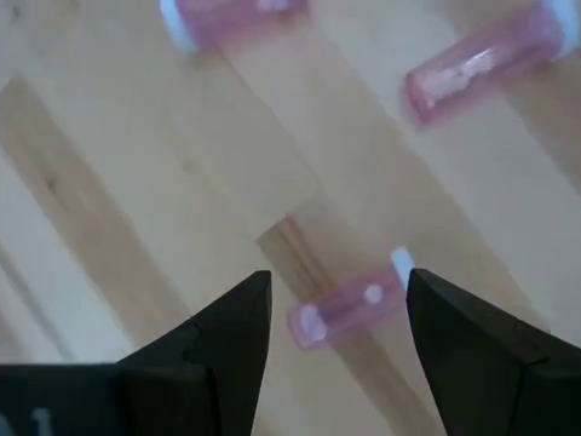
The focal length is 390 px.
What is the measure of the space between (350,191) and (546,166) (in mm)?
85

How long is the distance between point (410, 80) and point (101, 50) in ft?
0.519

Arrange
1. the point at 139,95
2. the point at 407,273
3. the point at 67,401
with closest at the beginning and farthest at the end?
the point at 67,401 → the point at 407,273 → the point at 139,95

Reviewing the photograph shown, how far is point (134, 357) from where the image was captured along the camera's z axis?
0.202ft

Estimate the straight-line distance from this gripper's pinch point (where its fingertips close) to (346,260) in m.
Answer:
0.078

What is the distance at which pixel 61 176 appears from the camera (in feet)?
0.713

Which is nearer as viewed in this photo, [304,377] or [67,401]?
[67,401]

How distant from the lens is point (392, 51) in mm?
174

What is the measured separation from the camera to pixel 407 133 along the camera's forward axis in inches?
6.91

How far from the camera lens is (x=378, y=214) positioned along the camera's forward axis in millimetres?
181

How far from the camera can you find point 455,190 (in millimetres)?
173

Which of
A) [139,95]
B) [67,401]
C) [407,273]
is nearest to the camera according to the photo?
[67,401]

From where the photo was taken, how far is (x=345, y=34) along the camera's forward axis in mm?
178

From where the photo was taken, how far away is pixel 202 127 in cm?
19.7

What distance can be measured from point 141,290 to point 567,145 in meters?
0.215

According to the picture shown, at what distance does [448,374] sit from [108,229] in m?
0.188

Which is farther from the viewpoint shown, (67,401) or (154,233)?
(154,233)

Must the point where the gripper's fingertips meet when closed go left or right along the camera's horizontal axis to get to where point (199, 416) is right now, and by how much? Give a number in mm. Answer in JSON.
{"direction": "left", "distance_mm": 27}

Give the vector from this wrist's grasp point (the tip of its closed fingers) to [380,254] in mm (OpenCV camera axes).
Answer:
(28, -2, 73)

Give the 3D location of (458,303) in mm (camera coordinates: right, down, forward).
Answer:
(35, 18, 81)

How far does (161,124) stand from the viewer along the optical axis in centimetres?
20.2

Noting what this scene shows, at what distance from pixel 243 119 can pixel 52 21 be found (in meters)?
0.120

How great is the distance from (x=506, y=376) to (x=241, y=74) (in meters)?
0.171

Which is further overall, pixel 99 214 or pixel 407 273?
pixel 99 214

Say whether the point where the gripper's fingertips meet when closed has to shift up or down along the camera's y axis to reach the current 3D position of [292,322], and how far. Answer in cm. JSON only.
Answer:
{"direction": "down", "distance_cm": 3.3}

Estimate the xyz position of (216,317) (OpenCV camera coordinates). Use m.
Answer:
(-0.014, 0.019, 0.075)

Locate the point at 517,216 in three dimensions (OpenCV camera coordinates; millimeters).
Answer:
(100, -1, 168)
